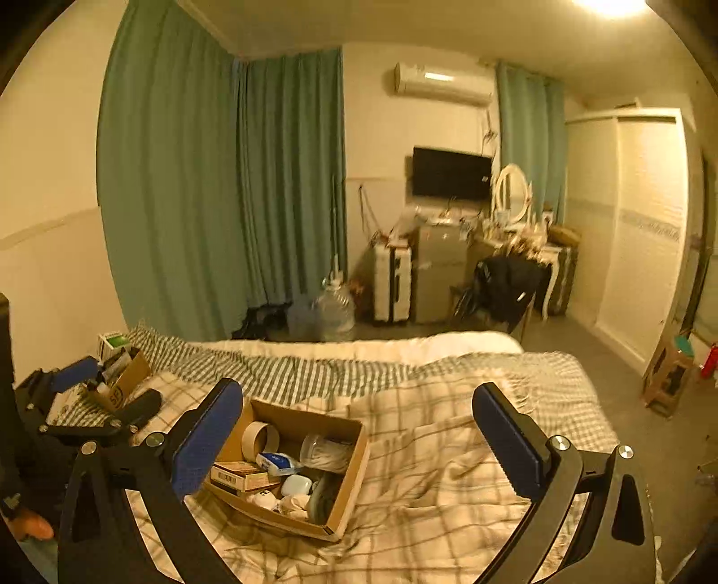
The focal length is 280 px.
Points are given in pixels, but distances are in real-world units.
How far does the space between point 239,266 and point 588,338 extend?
10.224ft

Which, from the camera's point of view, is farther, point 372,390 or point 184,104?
point 184,104

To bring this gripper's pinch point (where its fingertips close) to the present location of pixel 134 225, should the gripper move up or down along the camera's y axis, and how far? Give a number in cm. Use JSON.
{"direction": "up", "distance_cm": 37.2}

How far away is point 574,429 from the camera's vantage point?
40.6cm

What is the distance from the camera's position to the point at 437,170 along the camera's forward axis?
2056 millimetres

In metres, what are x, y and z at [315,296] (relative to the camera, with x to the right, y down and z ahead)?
(-0.374, -0.046, 2.383)

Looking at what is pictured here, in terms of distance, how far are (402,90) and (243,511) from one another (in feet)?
8.528

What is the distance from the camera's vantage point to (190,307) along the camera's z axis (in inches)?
55.32

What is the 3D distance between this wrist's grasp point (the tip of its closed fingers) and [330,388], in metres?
0.513

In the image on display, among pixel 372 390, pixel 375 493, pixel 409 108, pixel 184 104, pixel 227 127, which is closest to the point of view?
pixel 375 493

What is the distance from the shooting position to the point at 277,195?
86.73 inches

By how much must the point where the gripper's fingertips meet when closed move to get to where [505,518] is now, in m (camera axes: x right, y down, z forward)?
(0.197, 0.257, 0.118)

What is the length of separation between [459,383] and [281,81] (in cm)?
261.5

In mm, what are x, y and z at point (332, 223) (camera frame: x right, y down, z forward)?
(-223, -679, 2329)

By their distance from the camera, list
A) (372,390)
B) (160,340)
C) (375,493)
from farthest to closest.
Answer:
(160,340) → (372,390) → (375,493)

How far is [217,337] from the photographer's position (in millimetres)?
1758

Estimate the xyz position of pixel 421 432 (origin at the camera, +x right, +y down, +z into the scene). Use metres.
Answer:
(0.107, 0.221, 0.423)

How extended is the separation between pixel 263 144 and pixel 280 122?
0.243 metres

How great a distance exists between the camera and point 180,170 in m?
1.207

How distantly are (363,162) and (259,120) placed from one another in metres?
1.014

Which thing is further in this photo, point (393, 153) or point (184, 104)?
point (393, 153)

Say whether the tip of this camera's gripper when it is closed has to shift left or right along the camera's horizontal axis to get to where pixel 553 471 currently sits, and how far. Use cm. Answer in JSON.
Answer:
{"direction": "right", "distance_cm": 5.5}

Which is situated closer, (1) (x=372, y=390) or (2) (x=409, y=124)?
(1) (x=372, y=390)

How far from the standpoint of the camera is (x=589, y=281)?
6.152 feet

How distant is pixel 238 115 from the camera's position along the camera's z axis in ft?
6.009

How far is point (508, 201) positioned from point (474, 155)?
0.523 m

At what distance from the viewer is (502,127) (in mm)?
1916
